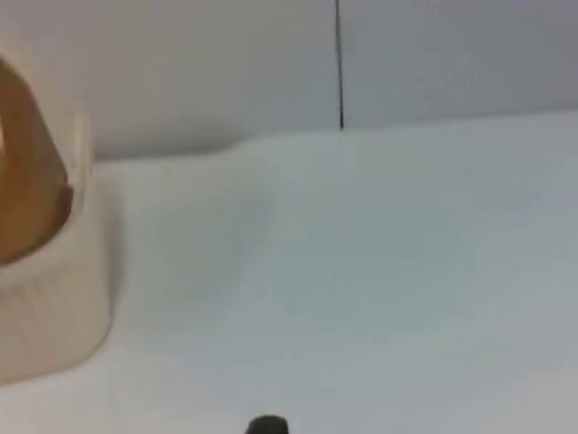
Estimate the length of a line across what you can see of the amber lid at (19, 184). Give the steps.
Actual size ≈ 13.1 cm
Opposite edges: (19, 77), (19, 257)
Apparent size = 257 − 77 = 180 px
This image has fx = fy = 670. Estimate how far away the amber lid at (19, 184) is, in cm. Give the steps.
Distance = focal length × actual size / apparent size = 670 × 13.1 / 180 = 48.8 cm
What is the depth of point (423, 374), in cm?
53.9
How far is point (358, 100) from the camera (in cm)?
80.7
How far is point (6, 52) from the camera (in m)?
0.49
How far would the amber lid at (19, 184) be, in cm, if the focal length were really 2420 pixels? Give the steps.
Distance = focal length × actual size / apparent size = 2420 × 13.1 / 180 = 176.1 cm
